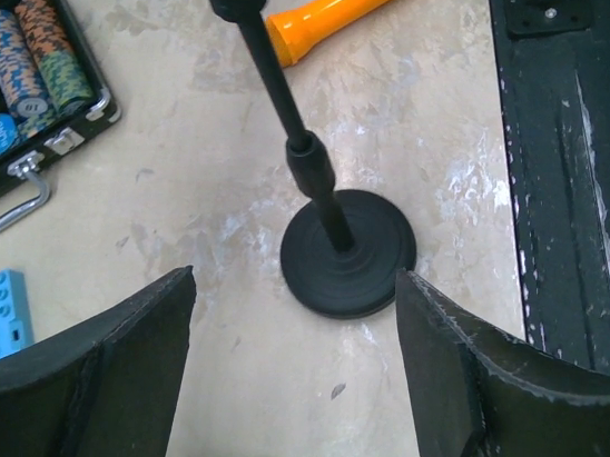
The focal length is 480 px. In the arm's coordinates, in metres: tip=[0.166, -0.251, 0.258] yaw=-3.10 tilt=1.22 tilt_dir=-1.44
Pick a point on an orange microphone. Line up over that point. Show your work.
Orange microphone: pixel (304, 26)
Where the gripper would land: (378, 346)
Offset right in the image ≈ -0.052 m
Offset up in the image ≈ 0.283 m
Image right, in the arm's axes = (cos(yaw), sin(yaw)) = (cos(-3.10), sin(-3.10)) = (-0.999, -0.042)
Image up, in the arm's axes = (-sin(yaw), cos(yaw)) = (0.042, -0.999)
Move = offset right × image right + offset up × image up = -0.052 × (-0.999, -0.042) + 0.283 × (0.042, -0.999) = (0.064, -0.281) m
Target = tip + move = (0.166, -0.251) + (0.064, -0.281) = (0.230, -0.532) m
Length of the move = √(0.064² + (-0.281)²) = 0.288 m
Already lined up (within 0.02 m)? 0.288 ≥ 0.02, so no
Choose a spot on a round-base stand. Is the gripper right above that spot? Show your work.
Round-base stand: pixel (341, 282)
Where the gripper would land: (378, 346)
Offset right in the image ≈ -0.026 m
Offset up in the image ≈ 0.047 m
Image right, in the arm's axes = (cos(yaw), sin(yaw)) = (cos(-3.10), sin(-3.10)) = (-0.999, -0.042)
Image up, in the arm's axes = (-sin(yaw), cos(yaw)) = (0.042, -0.999)
Move = offset right × image right + offset up × image up = -0.026 × (-0.999, -0.042) + 0.047 × (0.042, -0.999) = (0.028, -0.046) m
Target = tip + move = (0.166, -0.251) + (0.028, -0.046) = (0.194, -0.297) m
Length of the move = √(0.028² + (-0.046)²) = 0.054 m
Lined up (within 0.02 m)? 0.054 ≥ 0.02, so no
